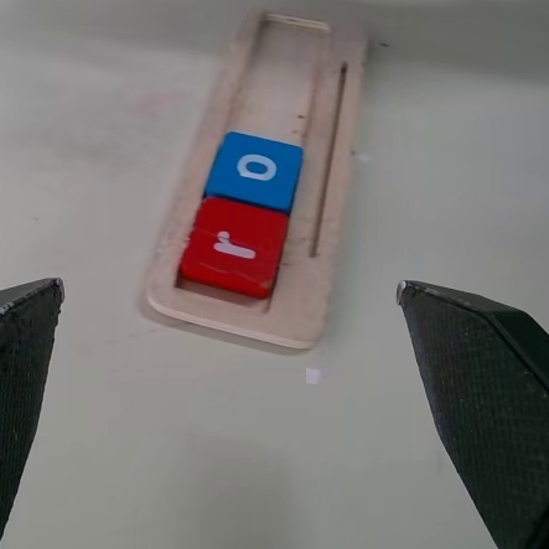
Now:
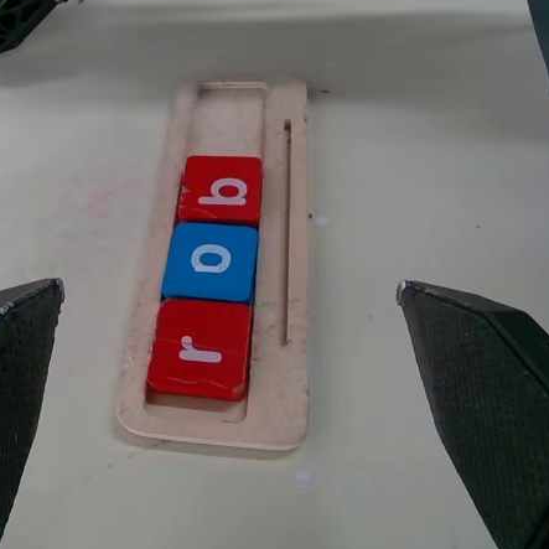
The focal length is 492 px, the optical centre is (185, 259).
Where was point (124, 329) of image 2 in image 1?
[162, 218]
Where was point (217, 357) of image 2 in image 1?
[250, 254]
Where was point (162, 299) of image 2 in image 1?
[204, 196]
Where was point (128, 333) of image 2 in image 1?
[165, 223]
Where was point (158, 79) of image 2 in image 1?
[223, 4]
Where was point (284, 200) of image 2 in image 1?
[331, 132]
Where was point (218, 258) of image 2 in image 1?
[264, 168]
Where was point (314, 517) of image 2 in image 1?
[319, 407]
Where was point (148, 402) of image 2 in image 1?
[178, 283]
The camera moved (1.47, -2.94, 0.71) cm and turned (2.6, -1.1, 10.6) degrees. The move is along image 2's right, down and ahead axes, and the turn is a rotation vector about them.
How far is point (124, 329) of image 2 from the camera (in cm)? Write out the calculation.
Same point in image 1: (162, 218)
Lens distortion: small
With the camera's turn undone = (162, 218) rotated by (-2.6, 1.1, -10.6) degrees = (166, 244)
Parallax in y = 244 - 329 = -85 px
Pixels from centre = 244 - 259 = -15 px
Depth = (focal length * move down - pixels from centre * move ahead) / parallax = (492 * (-2.94) - (-15) * 0.71) / (-85) = (-1446.48 - (-10.65)) / (-85) = -1435.83 / (-85) = 16.9 cm
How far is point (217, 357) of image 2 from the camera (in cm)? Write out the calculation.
Same point in image 1: (250, 254)
Lens distortion: small
With the camera's turn undone = (250, 254) rotated by (-2.6, 1.1, -10.6) degrees = (260, 263)
Parallax in y = 263 - 357 = -94 px
Pixels from centre = 263 - 259 = 4 px
Depth = (focal length * move down - pixels from centre * move ahead) / parallax = (492 * (-2.94) - 4 * 0.71) / (-94) = (-1446.48 - 2.84) / (-94) = -1449.32 / (-94) = 15.4 cm
